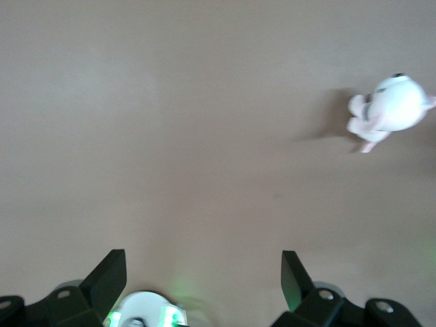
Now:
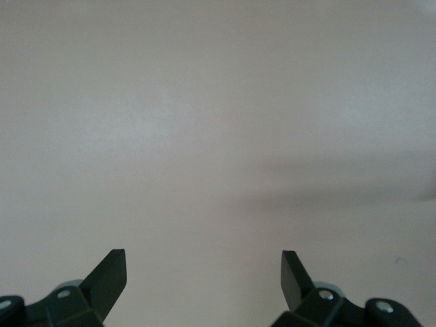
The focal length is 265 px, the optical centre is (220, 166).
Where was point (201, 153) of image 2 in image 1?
[81, 97]
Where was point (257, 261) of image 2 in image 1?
[146, 202]
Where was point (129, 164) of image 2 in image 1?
[6, 109]
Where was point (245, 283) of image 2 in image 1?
[137, 223]
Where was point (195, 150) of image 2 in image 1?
[75, 94]
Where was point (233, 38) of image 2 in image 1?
out of view
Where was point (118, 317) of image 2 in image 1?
[17, 259]
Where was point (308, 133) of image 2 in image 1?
[187, 75]
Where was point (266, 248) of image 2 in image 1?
[154, 190]
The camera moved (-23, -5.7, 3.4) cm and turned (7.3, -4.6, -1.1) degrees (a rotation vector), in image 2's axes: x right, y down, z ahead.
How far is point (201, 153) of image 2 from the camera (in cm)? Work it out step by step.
In image 1: (81, 97)
Lens distortion: small
Corrected for the turn = (81, 97) rotated by (-7.3, 4.6, 1.1) degrees = (111, 132)
Parallax in x = 111 − 201 = -90 px
Pixels from centre = 111 − 220 = -109 px
Depth = (focal length × move right − pixels from centre × move ahead) ÷ parallax = (265 × (-23) − (-109) × 3.4) ÷ (-90) = (-6095 − (-370.6)) ÷ (-90) = -5724.4 ÷ (-90) = 63.6 cm
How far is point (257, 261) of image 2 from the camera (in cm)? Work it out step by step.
In image 1: (146, 202)
Lens distortion: small
Corrected for the turn = (146, 202) rotated by (-7.3, 4.6, 1.1) degrees = (166, 235)
Parallax in x = 166 − 257 = -91 px
Pixels from centre = 166 − 220 = -54 px
Depth = (focal length × move right − pixels from centre × move ahead) ÷ parallax = (265 × (-23) − (-54) × 3.4) ÷ (-91) = (-6095 − (-183.6)) ÷ (-91) = -5911.4 ÷ (-91) = 65.0 cm
